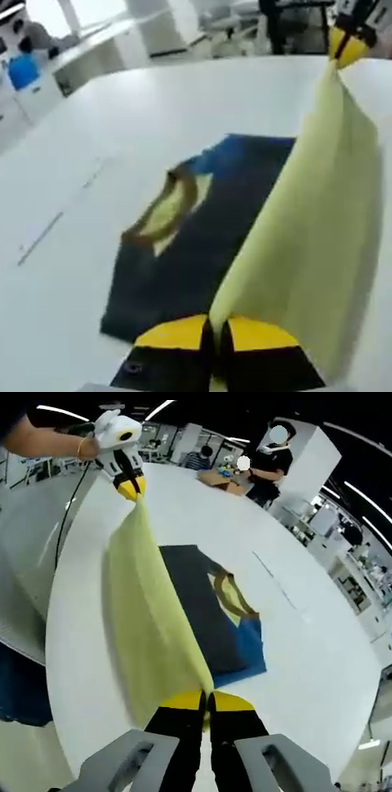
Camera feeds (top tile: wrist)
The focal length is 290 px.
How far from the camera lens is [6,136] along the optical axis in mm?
1905

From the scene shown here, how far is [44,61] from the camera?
10.295 feet

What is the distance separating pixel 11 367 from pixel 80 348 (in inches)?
4.73

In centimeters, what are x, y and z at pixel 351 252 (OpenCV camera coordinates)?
(13.7, 5.0, 23.0)

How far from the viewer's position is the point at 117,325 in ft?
0.901

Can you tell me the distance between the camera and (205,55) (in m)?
3.325

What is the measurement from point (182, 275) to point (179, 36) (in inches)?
158.81

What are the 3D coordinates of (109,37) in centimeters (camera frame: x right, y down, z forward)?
(-90.2, -159.7, 257.3)

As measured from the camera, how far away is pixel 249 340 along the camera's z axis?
0.287 ft

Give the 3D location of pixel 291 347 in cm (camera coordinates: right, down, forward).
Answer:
(2.9, 4.7, 7.8)

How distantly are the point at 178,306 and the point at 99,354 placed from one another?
10.2 cm

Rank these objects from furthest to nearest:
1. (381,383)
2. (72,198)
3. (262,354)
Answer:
1. (72,198)
2. (381,383)
3. (262,354)

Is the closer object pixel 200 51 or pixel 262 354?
pixel 262 354

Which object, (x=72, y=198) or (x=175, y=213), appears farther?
(x=72, y=198)

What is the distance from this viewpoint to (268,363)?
0.072 meters

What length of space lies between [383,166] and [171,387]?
36.5 cm

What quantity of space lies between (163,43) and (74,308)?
4.155 meters

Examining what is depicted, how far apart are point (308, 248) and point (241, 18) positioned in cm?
273.6

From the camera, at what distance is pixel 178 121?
1.866 ft

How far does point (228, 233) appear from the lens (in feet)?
1.064

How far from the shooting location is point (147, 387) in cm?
6.4

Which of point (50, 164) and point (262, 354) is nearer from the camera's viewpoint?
point (262, 354)

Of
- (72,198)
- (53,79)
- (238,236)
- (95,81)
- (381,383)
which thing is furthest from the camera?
(53,79)
